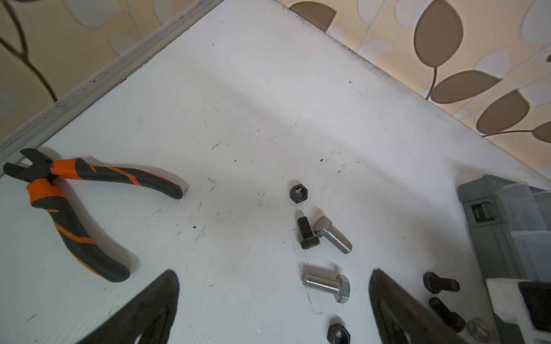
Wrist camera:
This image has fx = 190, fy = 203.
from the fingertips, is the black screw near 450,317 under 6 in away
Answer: no
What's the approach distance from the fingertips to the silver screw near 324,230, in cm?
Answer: 11.3 cm or so.
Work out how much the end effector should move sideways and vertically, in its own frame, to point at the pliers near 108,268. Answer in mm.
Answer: Move 144 mm left and 57 mm down.
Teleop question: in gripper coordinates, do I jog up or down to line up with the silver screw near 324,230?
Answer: You'd move down.
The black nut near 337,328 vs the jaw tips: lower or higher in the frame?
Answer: The black nut near 337,328 is lower in the frame.
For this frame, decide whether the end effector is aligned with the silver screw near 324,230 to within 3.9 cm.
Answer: no
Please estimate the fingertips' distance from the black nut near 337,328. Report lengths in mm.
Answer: The black nut near 337,328 is 168 mm away.
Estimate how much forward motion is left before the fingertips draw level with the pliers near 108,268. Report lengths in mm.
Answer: Looks like 54 mm.
